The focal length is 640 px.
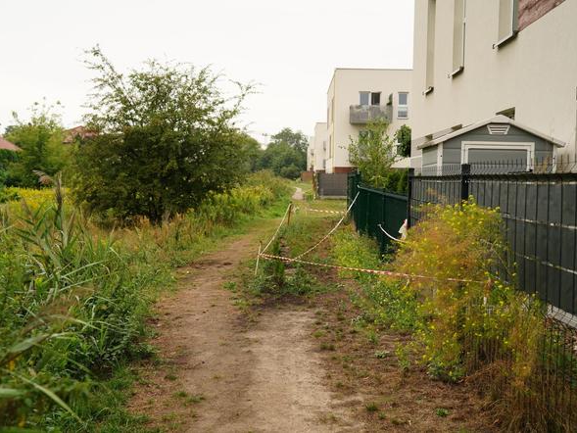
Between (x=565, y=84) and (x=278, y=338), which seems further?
(x=565, y=84)

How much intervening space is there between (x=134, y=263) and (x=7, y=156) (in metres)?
46.0

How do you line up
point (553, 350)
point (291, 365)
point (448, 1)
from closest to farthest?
point (553, 350) → point (291, 365) → point (448, 1)

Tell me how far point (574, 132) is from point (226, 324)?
208 inches

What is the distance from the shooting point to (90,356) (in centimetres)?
575

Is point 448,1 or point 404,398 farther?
point 448,1

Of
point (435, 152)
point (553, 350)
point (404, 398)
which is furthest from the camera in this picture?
point (435, 152)

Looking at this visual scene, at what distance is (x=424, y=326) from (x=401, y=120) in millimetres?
39015

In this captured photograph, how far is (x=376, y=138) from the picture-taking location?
2801cm

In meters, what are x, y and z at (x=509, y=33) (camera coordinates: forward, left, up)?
(10.93, -3.76, 3.11)

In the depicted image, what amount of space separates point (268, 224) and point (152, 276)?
11151 millimetres

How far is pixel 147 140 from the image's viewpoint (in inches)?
645

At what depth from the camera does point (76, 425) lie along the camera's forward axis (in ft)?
14.4

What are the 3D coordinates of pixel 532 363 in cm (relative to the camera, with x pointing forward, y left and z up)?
(410, -156, -94)

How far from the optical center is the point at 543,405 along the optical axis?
409 centimetres

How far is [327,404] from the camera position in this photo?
504 cm

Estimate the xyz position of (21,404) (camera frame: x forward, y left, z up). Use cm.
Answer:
(228, 94, -66)

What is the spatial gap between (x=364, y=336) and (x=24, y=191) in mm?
23985

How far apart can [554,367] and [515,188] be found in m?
1.61

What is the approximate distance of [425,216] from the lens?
25.9 ft

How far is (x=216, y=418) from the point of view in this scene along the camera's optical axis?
15.6 ft

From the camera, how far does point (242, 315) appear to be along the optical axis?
322 inches
